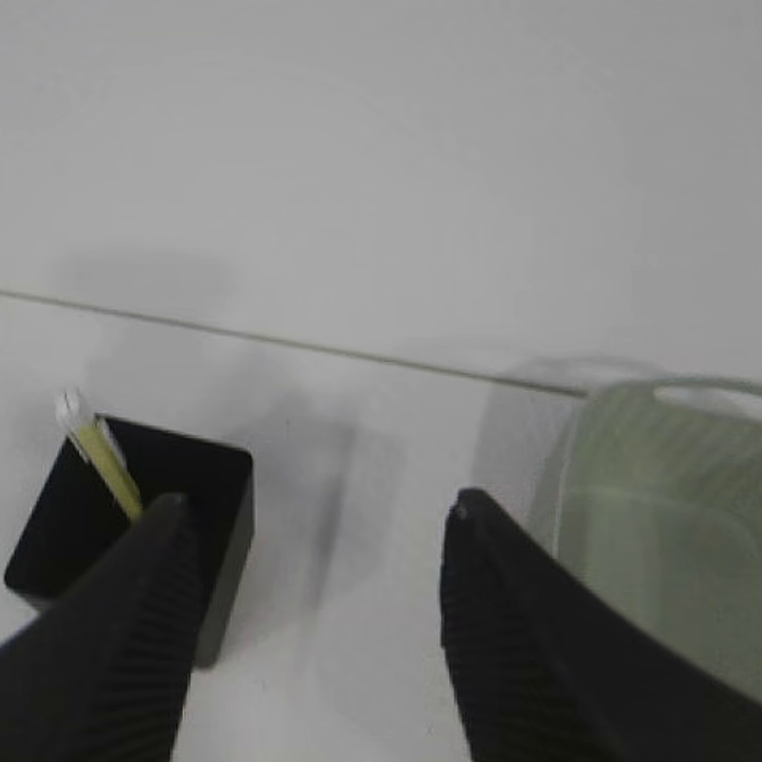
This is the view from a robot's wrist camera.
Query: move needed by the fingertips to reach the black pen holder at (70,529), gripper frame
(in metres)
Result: Head 0.096 m to the left, 0.122 m down and 0.158 m forward.
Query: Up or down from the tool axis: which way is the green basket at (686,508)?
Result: For pointing at the green basket at (686,508), the required vertical shift in gripper coordinates is down.
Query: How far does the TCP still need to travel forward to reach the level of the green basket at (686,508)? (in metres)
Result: Around 0.241 m forward.
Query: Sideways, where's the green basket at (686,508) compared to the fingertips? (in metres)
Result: Just about 0.201 m to the right.
